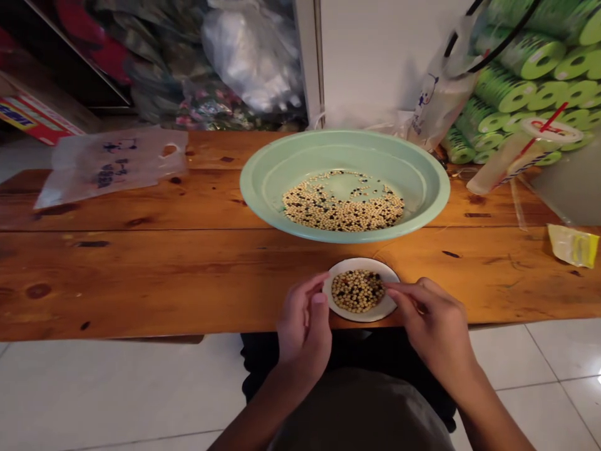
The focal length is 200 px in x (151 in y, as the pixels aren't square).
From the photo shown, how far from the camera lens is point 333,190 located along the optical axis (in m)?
0.439

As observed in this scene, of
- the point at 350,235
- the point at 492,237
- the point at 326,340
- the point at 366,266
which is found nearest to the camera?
the point at 326,340

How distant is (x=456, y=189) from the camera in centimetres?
39.9

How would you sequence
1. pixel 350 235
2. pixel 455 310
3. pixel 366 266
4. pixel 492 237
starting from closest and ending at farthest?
pixel 455 310
pixel 350 235
pixel 366 266
pixel 492 237

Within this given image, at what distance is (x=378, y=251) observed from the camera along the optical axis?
33.7cm

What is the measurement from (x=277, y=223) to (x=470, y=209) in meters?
0.407

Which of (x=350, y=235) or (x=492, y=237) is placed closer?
(x=350, y=235)

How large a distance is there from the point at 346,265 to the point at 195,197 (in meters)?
0.383

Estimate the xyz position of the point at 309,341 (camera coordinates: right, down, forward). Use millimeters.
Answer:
(9, 144, 184)

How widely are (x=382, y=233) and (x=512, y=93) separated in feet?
1.337

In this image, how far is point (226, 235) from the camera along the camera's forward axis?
41.4 cm

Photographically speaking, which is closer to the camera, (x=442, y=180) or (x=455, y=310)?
(x=455, y=310)

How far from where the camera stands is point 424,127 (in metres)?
0.426

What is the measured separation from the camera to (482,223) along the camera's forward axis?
341 millimetres

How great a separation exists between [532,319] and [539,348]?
629mm

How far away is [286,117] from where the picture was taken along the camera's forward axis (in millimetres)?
978

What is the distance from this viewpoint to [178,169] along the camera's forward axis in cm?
53.4

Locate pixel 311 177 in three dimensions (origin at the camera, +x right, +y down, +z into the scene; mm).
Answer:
(28, -148, 472)

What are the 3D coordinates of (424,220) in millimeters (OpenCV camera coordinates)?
(172, -9, 248)

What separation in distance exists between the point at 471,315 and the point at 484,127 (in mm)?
487

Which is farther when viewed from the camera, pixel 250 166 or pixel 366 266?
pixel 250 166

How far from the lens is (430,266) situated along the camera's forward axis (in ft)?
1.007

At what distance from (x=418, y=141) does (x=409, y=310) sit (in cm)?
52.7
